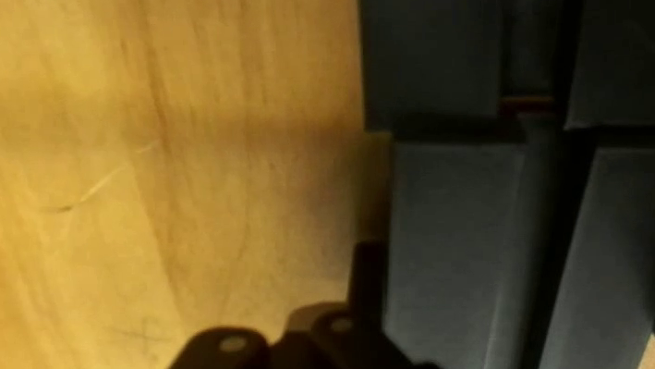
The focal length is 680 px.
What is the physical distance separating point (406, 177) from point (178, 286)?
80 mm

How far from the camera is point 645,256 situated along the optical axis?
135mm

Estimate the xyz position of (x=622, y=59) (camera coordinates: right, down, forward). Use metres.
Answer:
(0.053, -0.022, 0.117)

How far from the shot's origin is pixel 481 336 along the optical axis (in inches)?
5.78

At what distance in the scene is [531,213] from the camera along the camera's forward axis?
0.14m

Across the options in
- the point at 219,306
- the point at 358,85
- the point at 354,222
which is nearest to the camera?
the point at 358,85

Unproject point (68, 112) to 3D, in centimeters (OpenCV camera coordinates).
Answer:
(-5.5, -1.6, 15.3)

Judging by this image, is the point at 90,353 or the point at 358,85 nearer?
the point at 358,85

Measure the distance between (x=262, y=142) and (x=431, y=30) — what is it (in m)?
0.05

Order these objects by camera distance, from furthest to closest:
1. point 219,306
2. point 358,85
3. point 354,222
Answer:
point 219,306
point 354,222
point 358,85

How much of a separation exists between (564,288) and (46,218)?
0.12 m

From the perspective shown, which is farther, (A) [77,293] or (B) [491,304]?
(A) [77,293]

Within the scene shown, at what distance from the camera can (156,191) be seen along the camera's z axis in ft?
0.54

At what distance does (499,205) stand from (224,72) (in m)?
0.06

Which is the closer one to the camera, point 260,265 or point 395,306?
point 395,306

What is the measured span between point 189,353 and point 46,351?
0.350 ft

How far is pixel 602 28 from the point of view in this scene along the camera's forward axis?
0.11 m

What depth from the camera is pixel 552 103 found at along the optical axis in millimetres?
130

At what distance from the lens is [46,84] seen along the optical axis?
0.15 meters

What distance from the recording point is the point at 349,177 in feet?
0.51

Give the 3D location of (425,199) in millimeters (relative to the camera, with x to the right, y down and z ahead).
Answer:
(19, 3, 132)

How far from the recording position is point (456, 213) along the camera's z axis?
133 mm

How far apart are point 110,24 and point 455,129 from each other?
0.235 feet
